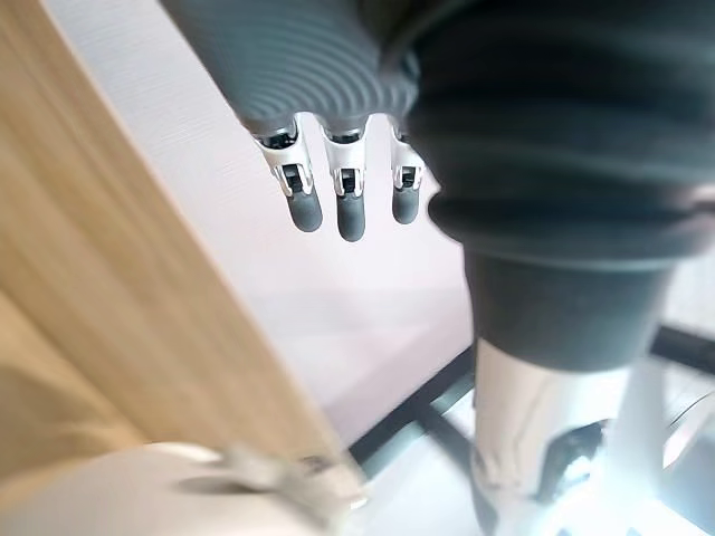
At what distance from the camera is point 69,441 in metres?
0.128

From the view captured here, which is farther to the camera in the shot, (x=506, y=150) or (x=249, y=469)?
(x=249, y=469)

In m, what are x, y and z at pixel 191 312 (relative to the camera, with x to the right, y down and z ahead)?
(-0.072, 0.015, 0.136)

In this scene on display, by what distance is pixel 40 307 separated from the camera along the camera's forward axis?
11.1 centimetres

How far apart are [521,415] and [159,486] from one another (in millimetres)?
94

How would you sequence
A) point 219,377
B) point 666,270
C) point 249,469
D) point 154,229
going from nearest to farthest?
point 666,270 → point 249,469 → point 154,229 → point 219,377

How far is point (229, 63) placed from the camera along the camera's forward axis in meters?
0.063

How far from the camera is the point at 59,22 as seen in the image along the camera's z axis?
0.435 feet

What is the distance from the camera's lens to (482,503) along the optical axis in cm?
7.8

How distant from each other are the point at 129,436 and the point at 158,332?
0.135 feet

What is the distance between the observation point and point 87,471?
104 millimetres

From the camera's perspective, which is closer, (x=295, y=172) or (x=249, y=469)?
(x=249, y=469)

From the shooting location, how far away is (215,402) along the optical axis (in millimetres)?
147

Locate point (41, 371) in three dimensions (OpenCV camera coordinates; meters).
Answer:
(-0.119, 0.035, 0.120)

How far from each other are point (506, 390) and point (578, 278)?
0.025 metres

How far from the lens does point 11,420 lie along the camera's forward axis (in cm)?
11.8

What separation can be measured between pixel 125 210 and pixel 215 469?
93 mm

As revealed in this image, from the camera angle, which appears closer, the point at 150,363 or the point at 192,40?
the point at 192,40

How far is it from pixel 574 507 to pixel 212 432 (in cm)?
14.1

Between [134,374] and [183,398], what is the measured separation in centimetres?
2.1

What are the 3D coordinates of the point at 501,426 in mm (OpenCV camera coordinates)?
(25, 28, 64)

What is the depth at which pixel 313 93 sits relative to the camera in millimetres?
66

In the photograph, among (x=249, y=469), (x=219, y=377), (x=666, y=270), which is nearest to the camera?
(x=666, y=270)
